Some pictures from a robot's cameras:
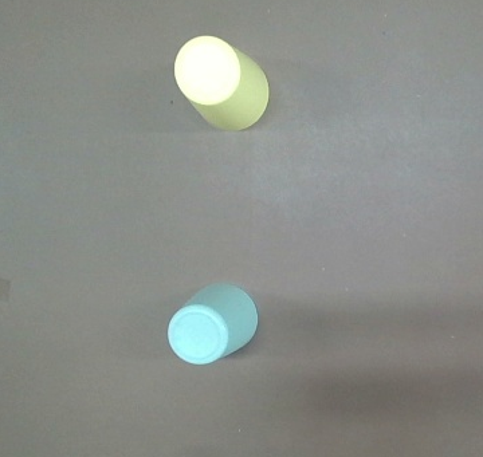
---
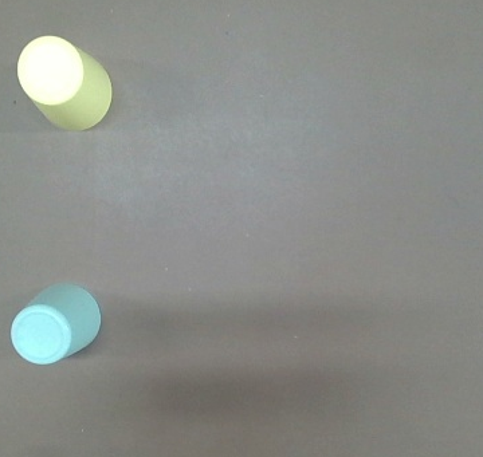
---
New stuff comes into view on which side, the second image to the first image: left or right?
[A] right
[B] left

[B] left

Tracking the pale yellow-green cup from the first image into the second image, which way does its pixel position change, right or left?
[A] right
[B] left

[B] left

